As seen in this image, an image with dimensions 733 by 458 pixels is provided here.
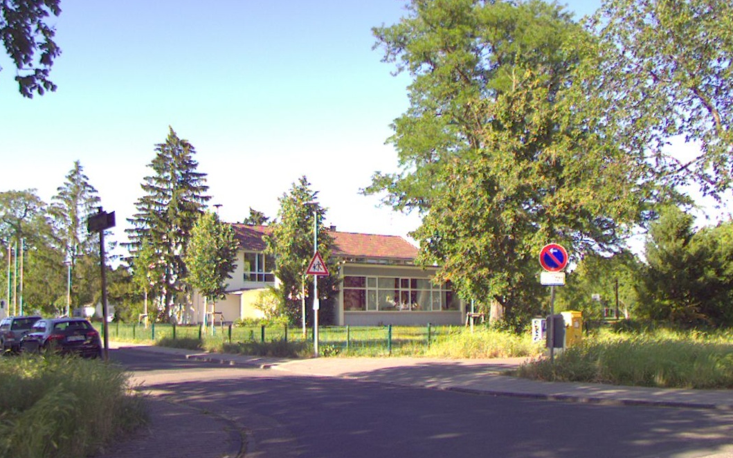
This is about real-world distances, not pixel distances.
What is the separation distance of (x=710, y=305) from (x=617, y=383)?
20913 millimetres

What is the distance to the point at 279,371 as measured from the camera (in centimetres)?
1540

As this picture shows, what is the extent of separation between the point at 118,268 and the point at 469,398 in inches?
2211

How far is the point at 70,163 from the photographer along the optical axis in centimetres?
5981

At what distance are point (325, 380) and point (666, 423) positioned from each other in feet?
21.5

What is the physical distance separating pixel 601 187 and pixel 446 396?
1141cm

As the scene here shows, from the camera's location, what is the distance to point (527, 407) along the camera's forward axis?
1018cm

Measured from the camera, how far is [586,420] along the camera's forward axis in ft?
29.5

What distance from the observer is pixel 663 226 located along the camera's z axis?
32.1 metres

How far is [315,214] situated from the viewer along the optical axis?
31.5 m

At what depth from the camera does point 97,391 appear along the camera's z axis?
24.3ft

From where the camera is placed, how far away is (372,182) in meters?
39.3

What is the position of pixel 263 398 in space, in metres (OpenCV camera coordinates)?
(-1.73, 2.72, 11.12)

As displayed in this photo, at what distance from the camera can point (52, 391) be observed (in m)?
6.38

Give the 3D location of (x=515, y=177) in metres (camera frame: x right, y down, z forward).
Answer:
(4.70, -1.56, 22.67)

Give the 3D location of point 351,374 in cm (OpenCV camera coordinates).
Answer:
(-34, 321, 1545)

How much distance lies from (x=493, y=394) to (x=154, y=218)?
5527 centimetres

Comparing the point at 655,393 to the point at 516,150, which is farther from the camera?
the point at 516,150

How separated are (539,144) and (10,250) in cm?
6575

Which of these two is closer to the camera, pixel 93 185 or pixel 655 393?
pixel 655 393

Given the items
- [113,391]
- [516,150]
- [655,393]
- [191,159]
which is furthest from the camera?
[191,159]

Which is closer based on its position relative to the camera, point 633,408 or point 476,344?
point 633,408

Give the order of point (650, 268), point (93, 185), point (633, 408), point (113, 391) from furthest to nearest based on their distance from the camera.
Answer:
point (93, 185)
point (650, 268)
point (633, 408)
point (113, 391)
